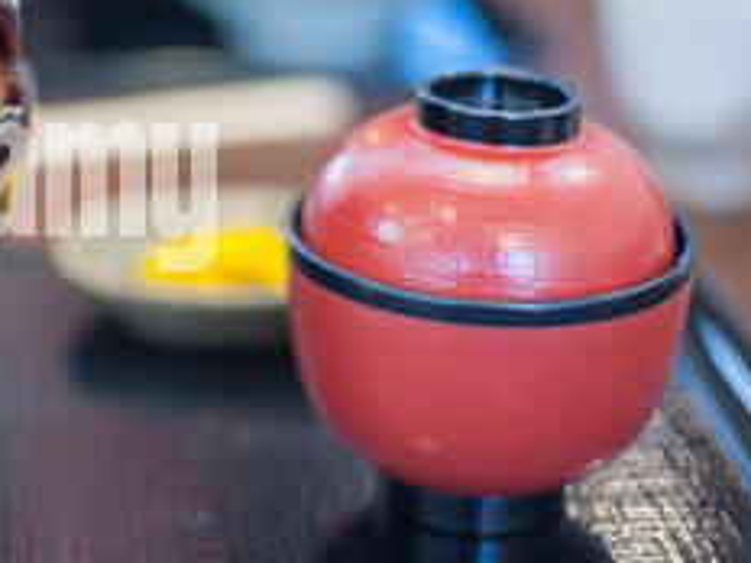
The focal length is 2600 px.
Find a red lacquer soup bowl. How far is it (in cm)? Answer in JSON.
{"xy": [487, 296], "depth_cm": 59.0}
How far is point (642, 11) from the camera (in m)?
0.89
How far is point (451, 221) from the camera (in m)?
0.59
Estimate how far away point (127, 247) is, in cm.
77.0
